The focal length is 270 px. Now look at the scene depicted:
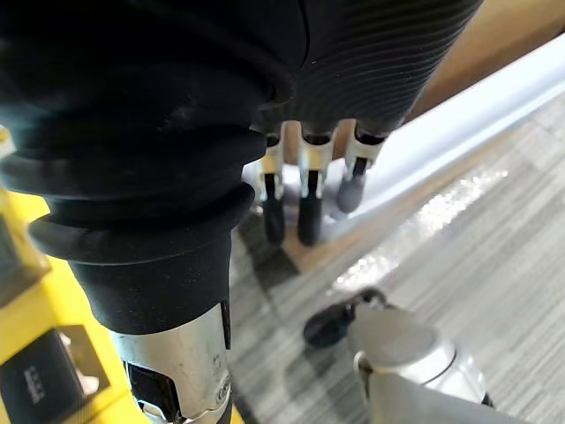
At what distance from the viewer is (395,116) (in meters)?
0.09

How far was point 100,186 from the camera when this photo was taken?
45mm

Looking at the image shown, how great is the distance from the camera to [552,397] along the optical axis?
488mm

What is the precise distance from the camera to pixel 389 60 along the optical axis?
67 mm

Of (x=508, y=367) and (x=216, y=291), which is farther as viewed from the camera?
(x=508, y=367)

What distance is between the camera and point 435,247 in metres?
0.58

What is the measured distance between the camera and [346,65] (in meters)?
0.07

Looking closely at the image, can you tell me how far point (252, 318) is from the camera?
0.59 m

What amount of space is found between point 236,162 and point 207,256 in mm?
23

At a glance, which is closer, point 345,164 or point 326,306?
point 345,164

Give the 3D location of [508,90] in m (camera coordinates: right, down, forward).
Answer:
(0.137, -0.078, 0.156)

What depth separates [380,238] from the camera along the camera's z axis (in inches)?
23.57

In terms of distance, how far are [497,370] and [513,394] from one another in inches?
1.91

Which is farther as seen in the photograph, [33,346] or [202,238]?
[33,346]

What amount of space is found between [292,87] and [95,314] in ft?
0.23

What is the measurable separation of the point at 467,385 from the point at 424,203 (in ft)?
1.41

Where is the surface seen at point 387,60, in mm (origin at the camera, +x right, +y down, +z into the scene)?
(28, -40, 67)

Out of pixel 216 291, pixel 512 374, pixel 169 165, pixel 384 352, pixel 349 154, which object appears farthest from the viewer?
pixel 512 374

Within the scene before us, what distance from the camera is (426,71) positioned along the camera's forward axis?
0.07 meters

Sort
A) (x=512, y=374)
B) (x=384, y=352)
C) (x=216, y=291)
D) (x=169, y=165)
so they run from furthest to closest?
(x=512, y=374)
(x=384, y=352)
(x=216, y=291)
(x=169, y=165)

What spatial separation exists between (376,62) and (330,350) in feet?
1.92

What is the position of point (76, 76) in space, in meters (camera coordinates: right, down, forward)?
(-0.029, -0.021, 0.039)

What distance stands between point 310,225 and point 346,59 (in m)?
0.10
